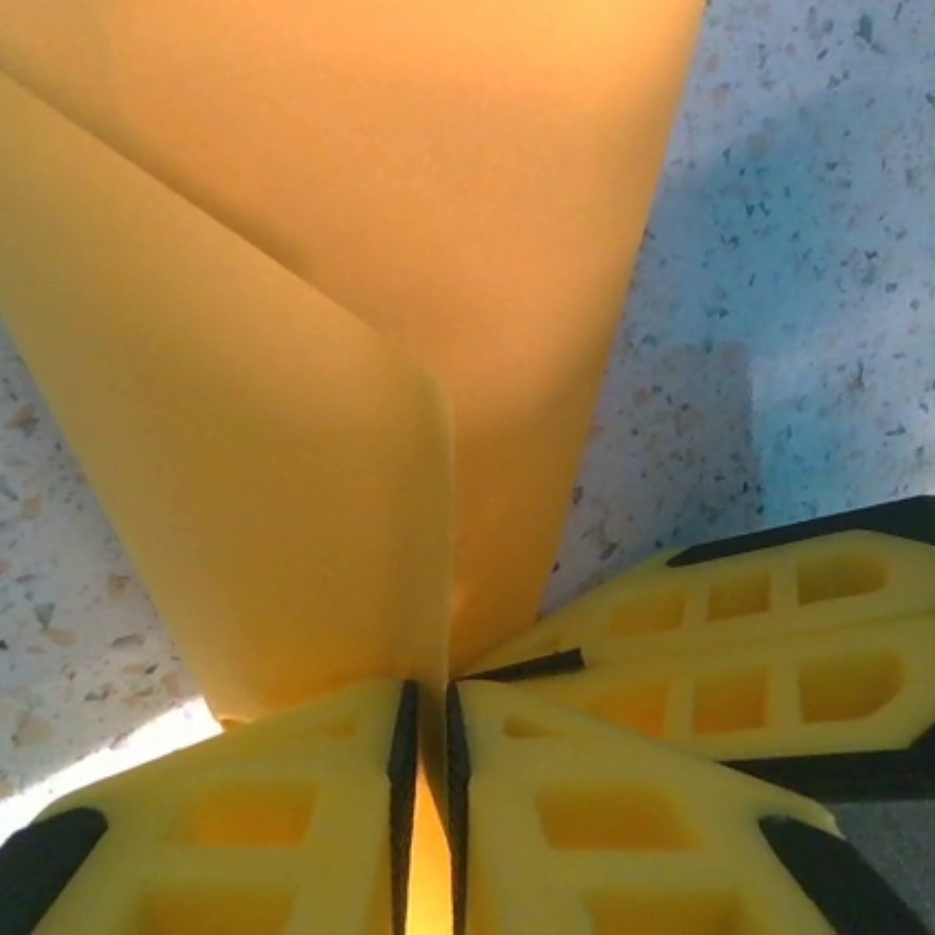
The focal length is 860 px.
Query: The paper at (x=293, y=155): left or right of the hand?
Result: left
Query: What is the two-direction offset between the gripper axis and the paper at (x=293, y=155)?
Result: left by 1 in, up by 2 in
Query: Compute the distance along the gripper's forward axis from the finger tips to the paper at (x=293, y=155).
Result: 1 in
